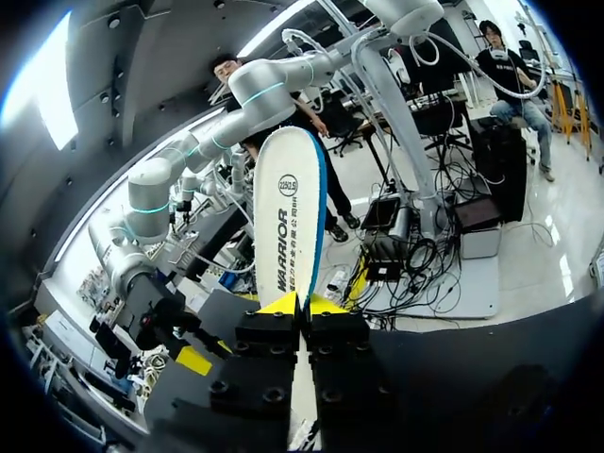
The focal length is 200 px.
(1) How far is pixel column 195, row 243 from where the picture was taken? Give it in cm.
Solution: approximately 122.5 cm
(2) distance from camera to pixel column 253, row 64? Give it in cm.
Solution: approximately 34.9 cm
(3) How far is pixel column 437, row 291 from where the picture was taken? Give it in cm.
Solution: approximately 79.7 cm
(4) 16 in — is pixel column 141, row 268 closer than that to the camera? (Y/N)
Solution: Y
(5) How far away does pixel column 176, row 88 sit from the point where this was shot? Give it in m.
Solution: approximately 3.142 m
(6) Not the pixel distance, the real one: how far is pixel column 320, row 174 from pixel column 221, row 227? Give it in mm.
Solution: approximately 1309 mm
